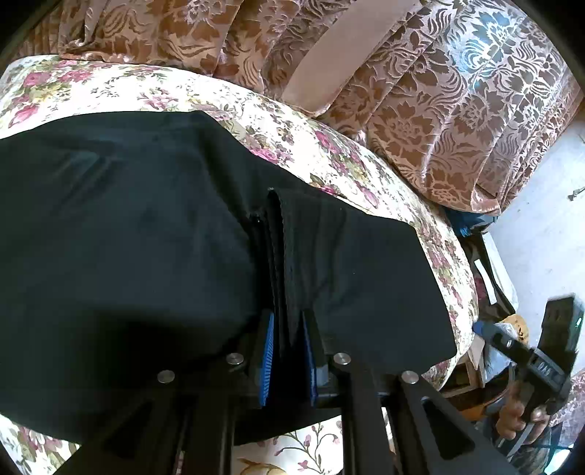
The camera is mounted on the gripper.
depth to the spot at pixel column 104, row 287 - 0.090 meters
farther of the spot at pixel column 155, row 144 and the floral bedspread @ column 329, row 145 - the floral bedspread @ column 329, row 145
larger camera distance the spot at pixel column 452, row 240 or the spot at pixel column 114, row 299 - the spot at pixel column 452, row 240
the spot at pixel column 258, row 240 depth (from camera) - 0.154 meters
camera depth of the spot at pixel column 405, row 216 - 0.481 meters
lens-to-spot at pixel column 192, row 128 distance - 0.153 meters
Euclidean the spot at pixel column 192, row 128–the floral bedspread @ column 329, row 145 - 0.316 meters
